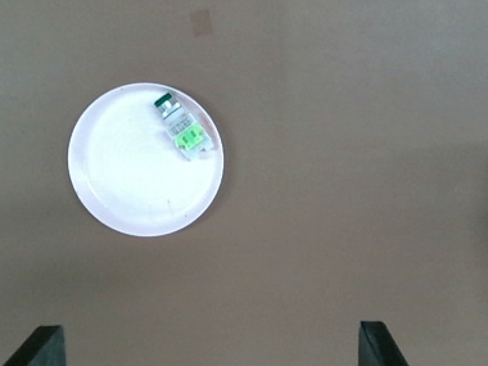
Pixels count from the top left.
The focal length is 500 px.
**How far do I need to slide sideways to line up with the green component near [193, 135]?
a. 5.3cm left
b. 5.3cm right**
a

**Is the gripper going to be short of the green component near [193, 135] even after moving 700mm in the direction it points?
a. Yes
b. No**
b

